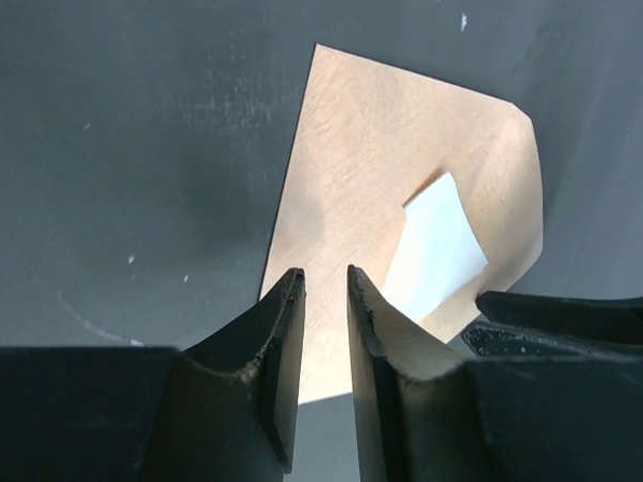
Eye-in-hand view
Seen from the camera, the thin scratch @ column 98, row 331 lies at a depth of 0.14 metres.
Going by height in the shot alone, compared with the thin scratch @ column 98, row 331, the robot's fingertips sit higher.
